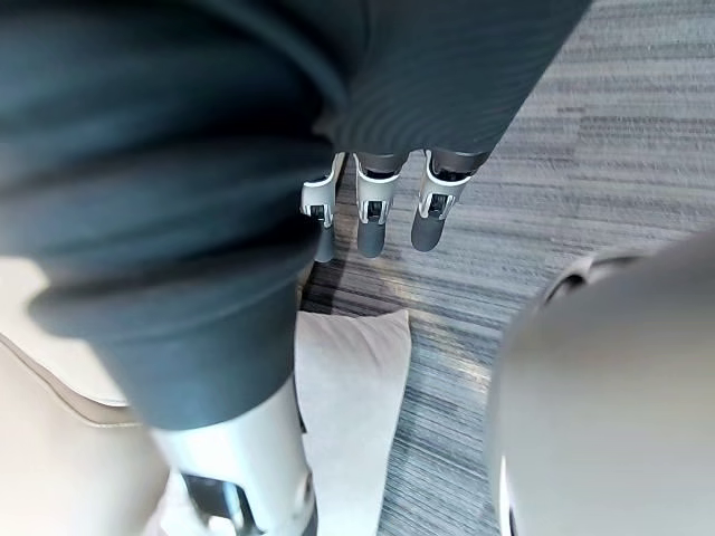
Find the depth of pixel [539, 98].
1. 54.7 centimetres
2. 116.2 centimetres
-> 1
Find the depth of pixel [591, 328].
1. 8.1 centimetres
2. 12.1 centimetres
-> 1
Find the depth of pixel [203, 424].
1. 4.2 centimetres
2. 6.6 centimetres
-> 2
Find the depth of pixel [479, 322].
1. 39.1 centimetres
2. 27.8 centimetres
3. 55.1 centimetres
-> 3
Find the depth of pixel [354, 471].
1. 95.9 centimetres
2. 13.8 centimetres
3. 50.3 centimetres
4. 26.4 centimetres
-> 3
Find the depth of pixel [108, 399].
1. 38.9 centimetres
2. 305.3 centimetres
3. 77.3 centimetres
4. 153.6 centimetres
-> 1
